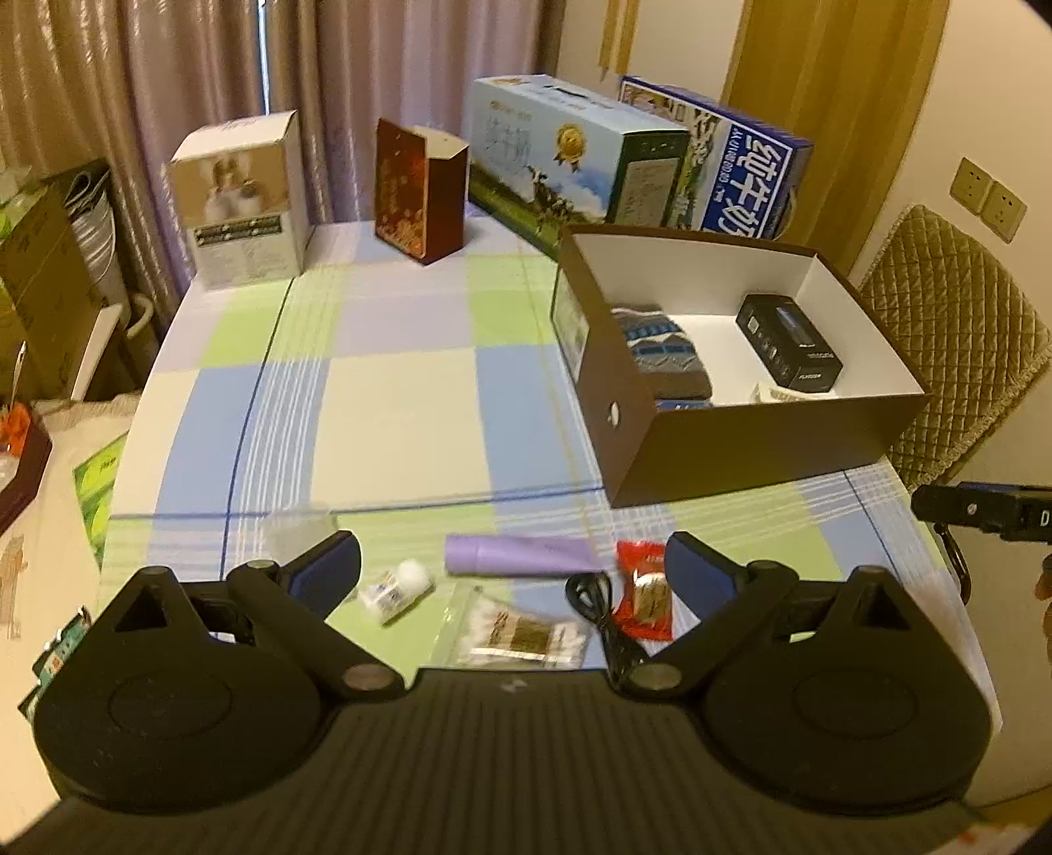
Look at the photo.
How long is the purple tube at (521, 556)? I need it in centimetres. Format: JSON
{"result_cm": 11.3}

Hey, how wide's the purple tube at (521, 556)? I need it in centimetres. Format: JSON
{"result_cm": 3.0}

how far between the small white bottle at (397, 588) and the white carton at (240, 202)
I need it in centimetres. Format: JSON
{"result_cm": 44.1}

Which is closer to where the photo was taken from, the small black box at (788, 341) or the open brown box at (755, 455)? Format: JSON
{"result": "open brown box"}

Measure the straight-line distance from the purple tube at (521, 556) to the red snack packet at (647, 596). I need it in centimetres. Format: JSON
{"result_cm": 9.3}

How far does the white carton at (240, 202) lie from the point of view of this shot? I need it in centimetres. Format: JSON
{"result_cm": 44.7}

